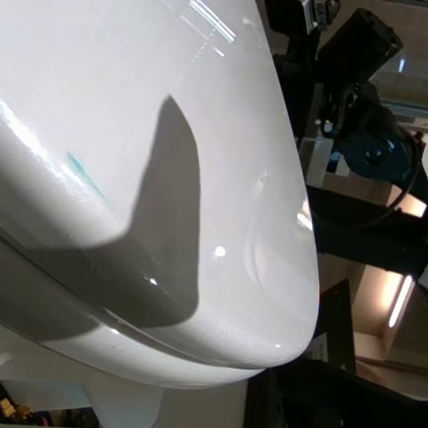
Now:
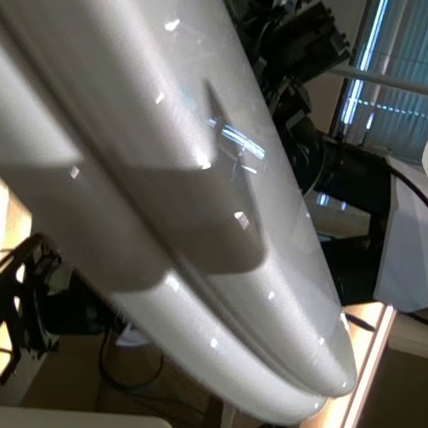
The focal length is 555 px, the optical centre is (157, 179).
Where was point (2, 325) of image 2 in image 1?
hidden
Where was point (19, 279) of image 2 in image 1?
hidden
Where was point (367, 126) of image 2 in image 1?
out of view
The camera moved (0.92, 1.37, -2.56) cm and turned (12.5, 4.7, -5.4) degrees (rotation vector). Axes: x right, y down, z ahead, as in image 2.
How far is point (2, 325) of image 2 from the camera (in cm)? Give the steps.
In image 1: hidden, so can't triangulate
Depth: about 61.7 cm
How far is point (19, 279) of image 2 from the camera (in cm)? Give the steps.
In image 1: hidden, so can't triangulate
Depth: about 64.5 cm
